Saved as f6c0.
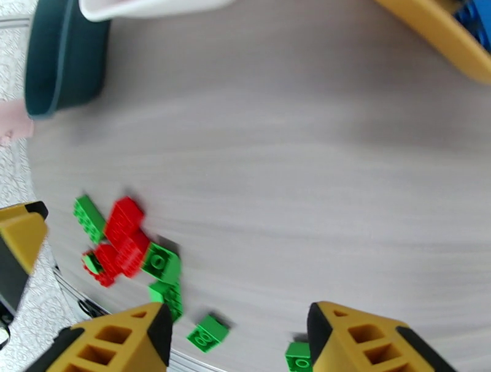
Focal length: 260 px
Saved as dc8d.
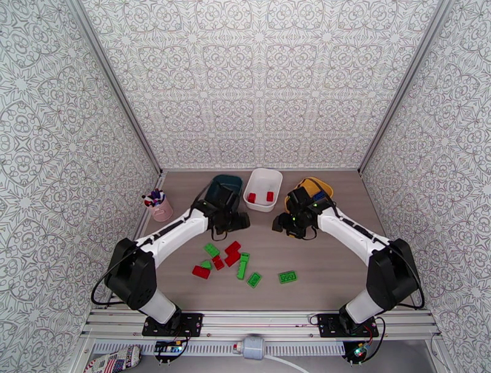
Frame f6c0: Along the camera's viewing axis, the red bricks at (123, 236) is 25.9 centimeters out.
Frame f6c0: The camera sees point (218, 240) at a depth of 22.4 centimeters.
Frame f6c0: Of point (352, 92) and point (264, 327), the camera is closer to point (352, 92).
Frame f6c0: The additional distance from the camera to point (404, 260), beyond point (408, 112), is 2.6 centimeters.
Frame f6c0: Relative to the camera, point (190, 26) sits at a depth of 17.7 centimeters.
